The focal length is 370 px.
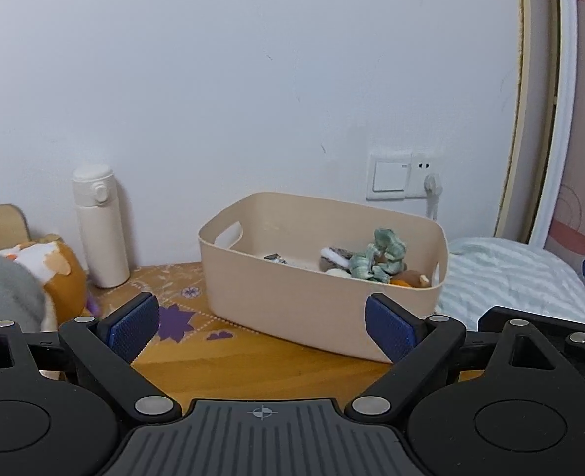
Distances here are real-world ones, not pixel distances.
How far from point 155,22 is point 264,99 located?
0.651ft

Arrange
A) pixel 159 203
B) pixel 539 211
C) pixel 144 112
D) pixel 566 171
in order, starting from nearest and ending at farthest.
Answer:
1. pixel 144 112
2. pixel 159 203
3. pixel 566 171
4. pixel 539 211

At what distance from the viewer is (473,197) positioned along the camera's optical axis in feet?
2.475

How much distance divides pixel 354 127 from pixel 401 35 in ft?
0.613

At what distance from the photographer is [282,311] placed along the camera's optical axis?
41.4cm

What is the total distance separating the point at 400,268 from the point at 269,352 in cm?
19.7

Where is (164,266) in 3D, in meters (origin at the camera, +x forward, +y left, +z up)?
(0.581, 0.208, -0.048)

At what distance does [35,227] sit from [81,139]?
0.545 feet

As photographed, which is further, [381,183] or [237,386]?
[381,183]

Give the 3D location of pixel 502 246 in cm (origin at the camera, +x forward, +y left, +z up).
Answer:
(58.8, -37.6, -2.0)

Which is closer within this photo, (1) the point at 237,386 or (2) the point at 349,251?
(1) the point at 237,386

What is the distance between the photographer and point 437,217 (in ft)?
2.423

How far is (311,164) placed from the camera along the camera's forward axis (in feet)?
1.962

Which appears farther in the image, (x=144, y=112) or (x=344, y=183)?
(x=344, y=183)

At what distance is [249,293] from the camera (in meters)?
0.420

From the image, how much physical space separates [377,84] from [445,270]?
346mm

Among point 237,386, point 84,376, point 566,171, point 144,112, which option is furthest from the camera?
point 566,171

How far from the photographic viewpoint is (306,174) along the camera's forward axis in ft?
1.980

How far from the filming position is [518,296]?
495 mm

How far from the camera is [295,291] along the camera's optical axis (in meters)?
0.391

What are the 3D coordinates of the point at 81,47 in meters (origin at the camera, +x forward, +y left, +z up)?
(0.405, 0.291, 0.263)

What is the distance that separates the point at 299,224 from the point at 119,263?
28.2 centimetres

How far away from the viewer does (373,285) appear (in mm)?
355
